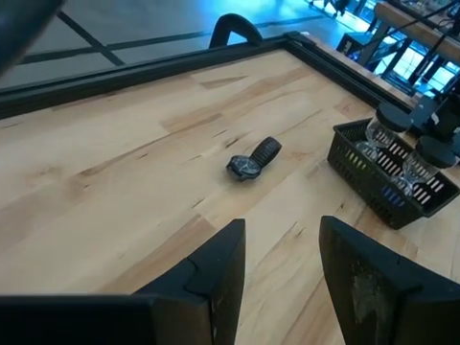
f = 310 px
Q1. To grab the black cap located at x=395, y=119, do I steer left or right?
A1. Right.

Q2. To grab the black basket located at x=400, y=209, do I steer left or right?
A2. Right.

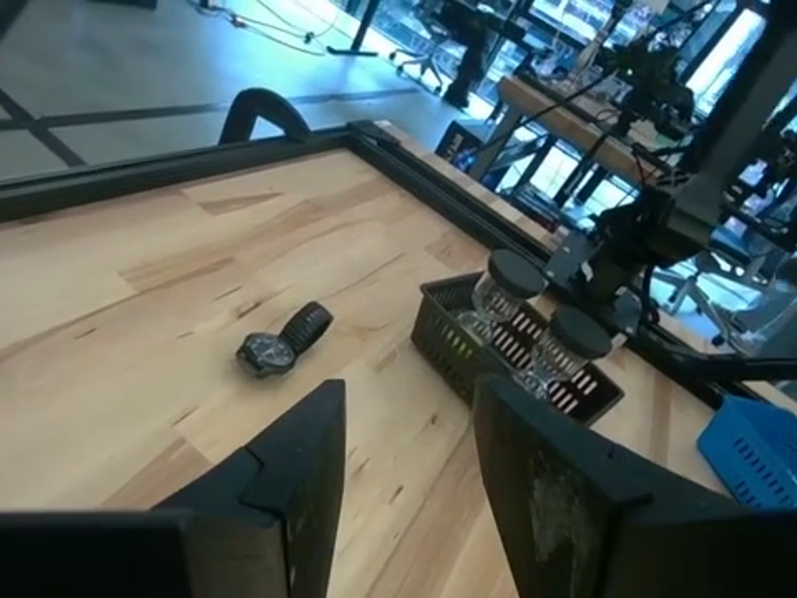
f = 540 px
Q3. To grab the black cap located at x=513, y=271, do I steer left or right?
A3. Right.

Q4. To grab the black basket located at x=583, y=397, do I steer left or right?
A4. Right.

